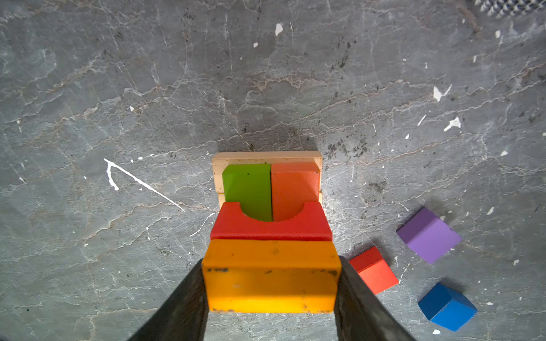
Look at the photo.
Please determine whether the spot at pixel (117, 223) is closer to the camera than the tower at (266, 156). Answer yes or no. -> no
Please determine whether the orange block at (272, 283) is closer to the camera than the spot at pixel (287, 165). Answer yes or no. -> yes
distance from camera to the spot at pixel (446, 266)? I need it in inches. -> 6.7 inches
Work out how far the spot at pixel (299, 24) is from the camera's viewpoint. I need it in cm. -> 11.7 centimeters
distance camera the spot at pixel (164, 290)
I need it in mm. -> 187 millimeters
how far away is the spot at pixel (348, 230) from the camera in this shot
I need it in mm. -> 161 millimeters
